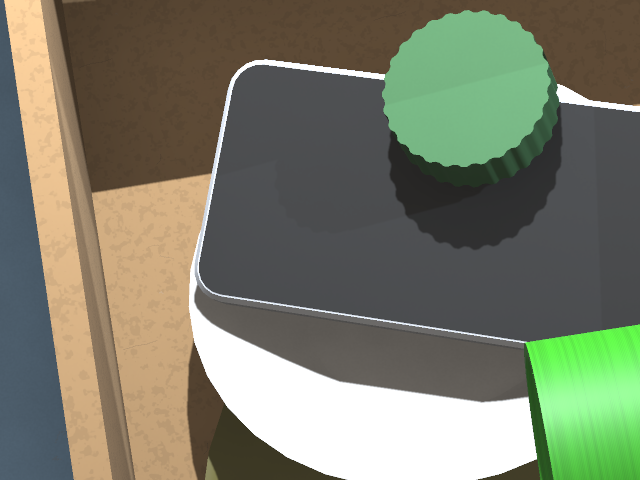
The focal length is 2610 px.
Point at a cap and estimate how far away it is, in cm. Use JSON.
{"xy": [471, 98], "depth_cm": 76.1}
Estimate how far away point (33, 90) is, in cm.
68.3
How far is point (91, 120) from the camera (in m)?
0.859
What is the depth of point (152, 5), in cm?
87.2
